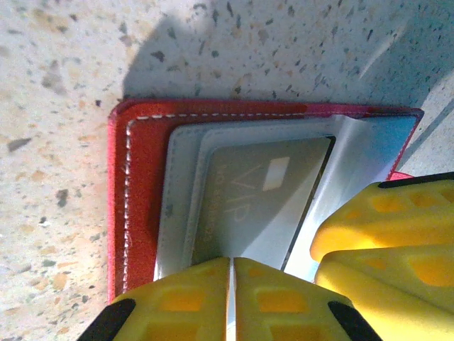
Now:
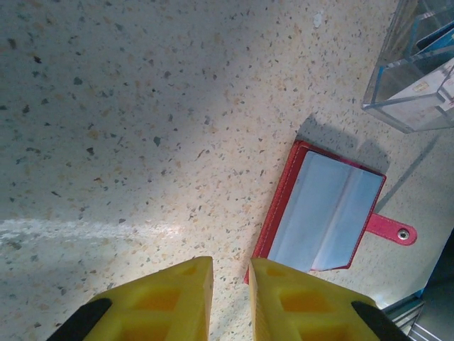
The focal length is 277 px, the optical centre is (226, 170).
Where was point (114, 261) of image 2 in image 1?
out of view
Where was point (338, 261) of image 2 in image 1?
hidden
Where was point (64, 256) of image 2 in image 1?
out of view
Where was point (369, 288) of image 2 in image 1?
hidden
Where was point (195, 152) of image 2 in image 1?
out of view
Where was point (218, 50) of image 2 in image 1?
out of view
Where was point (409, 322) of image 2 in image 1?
hidden
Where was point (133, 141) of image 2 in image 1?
out of view
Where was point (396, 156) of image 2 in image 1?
[447, 76]
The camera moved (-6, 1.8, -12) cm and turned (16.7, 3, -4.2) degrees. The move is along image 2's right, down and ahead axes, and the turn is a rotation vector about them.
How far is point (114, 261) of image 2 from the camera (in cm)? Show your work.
Same point in image 1: out of view, so can't triangulate
Depth ≈ 13.1 cm
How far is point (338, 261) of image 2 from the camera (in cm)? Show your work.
Same point in image 1: hidden, so can't triangulate
Depth ≈ 26.3 cm
